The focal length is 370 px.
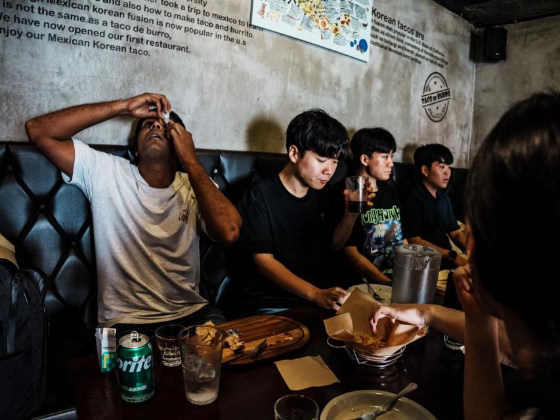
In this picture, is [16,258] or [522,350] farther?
[16,258]

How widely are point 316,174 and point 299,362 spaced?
43.0 inches

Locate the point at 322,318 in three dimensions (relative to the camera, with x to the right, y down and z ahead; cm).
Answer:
(14, 36, 123)

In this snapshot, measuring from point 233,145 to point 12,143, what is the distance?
1.18 m

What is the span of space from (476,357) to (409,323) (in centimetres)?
32

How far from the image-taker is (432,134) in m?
3.83

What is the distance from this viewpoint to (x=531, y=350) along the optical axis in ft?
1.89

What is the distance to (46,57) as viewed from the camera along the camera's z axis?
1678 millimetres

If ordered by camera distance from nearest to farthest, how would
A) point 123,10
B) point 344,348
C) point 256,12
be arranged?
point 344,348 < point 123,10 < point 256,12

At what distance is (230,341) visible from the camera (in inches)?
39.8

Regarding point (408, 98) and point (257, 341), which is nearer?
point (257, 341)

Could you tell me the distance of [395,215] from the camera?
2.52 metres

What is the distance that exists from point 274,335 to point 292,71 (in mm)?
2001

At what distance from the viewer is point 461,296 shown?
74 cm

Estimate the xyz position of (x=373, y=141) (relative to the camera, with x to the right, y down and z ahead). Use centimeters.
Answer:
(64, -47, 252)

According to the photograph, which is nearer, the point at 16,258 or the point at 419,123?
the point at 16,258

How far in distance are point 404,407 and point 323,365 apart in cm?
22

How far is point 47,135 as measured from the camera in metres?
1.56

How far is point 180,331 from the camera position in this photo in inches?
38.4

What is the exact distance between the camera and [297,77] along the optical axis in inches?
102

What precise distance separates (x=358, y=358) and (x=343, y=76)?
2.42 meters

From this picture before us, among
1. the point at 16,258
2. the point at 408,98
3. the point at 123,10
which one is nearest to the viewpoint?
the point at 16,258

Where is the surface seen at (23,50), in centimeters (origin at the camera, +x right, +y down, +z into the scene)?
(-114, -71, 162)
